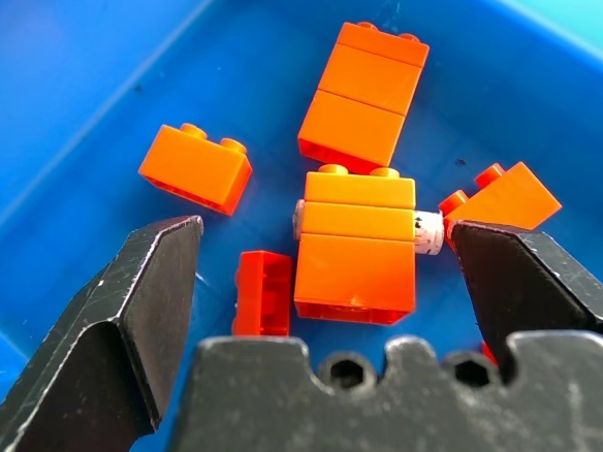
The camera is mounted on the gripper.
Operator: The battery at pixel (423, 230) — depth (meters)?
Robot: Estimated at 0.125 m.
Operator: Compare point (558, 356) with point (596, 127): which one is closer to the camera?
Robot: point (558, 356)
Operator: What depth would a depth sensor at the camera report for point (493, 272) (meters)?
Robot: Somewhere near 0.086 m.
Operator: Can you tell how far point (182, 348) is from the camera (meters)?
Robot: Looks like 0.084 m.
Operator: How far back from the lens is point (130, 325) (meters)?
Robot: About 0.061 m from the camera.
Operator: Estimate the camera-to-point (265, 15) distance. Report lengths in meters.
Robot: Approximately 0.162 m.
